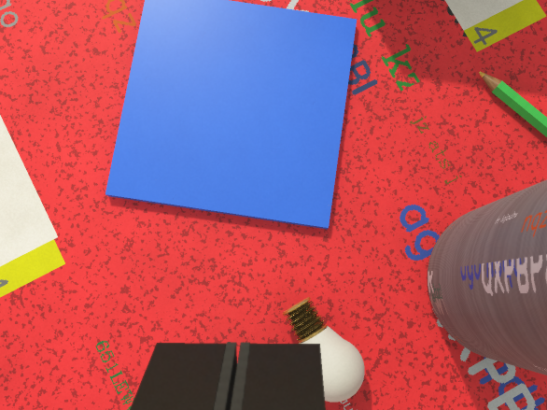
How far away from the viewer does the spot at x=77, y=41 sit?
Answer:
In camera coordinates, the spot at x=77, y=41 has a depth of 26 cm.
Which one is farther, camera-wise: the bulb @ x=334, y=352 or the can @ x=514, y=278?
Answer:
Of the bulb @ x=334, y=352 and the can @ x=514, y=278, the more remote from the camera is the bulb.
Report the depth value at the spot at x=189, y=167.
Answer:
The photo places the spot at x=189, y=167 at a depth of 25 cm.
